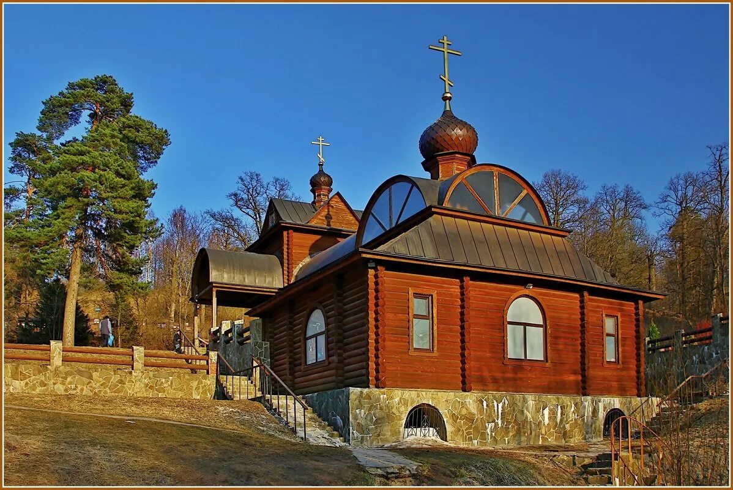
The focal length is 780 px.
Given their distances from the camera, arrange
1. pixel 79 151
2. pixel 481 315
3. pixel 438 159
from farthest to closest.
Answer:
pixel 79 151 > pixel 438 159 > pixel 481 315

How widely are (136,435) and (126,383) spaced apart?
6.36 metres

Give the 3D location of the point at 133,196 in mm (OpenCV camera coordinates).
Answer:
(-9656, -2005, 32188)

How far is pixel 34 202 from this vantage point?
34.4 m

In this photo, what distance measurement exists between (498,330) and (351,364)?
3.66m

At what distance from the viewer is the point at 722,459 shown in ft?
38.5

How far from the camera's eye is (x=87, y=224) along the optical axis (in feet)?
102

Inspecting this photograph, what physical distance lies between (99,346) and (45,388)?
16.4 m

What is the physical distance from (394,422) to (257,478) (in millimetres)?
5399

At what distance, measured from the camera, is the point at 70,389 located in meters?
19.3

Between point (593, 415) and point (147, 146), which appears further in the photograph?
point (147, 146)

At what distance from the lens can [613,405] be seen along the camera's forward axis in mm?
19812

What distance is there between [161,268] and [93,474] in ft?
165

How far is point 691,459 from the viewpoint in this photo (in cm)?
1093

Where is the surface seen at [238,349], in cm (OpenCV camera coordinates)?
(-459, 375, 2780)

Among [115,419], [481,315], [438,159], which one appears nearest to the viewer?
[115,419]

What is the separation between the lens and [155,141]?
112 ft

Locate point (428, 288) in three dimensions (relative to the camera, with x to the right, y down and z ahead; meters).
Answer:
(1.45, 1.01, 18.08)

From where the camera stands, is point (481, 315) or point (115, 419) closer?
point (115, 419)

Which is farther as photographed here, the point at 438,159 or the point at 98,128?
the point at 98,128

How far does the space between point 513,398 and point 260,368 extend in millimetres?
8356

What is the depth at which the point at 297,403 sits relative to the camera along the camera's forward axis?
1948cm

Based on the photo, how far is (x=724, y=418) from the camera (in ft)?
47.2
